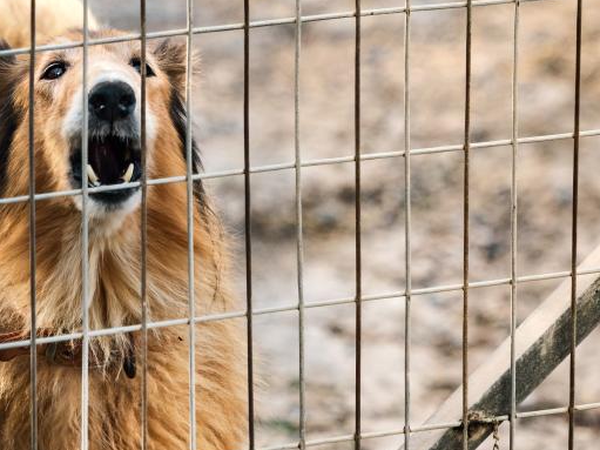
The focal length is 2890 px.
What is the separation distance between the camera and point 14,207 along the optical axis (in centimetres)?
779

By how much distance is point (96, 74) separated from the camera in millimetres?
7202

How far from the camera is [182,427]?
296 inches

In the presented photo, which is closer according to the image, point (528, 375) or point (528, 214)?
point (528, 375)

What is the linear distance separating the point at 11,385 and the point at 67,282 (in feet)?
1.85

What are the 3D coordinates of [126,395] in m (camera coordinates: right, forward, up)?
(-0.44, 7.36, -0.43)

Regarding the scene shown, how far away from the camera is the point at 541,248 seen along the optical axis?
1313 centimetres

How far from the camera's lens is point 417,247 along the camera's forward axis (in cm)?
1335

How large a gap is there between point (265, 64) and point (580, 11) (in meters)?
10.7

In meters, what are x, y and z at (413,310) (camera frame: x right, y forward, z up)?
(0.50, 12.67, -0.38)

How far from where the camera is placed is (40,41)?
889cm

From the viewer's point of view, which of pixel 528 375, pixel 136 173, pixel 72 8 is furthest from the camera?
pixel 72 8

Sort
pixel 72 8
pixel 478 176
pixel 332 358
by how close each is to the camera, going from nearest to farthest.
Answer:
1. pixel 72 8
2. pixel 332 358
3. pixel 478 176

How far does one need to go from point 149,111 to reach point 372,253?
18.3 feet

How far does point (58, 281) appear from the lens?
7624mm

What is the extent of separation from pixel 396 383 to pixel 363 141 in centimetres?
307

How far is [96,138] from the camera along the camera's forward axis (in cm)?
731

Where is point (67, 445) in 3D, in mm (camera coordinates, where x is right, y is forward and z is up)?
(-580, 7206, -551)

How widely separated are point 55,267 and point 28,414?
0.62 meters

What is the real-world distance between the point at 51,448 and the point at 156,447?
326 millimetres

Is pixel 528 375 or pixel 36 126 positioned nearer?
pixel 528 375

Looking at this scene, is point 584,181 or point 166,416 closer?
point 166,416

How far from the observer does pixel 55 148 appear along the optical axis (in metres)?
7.48
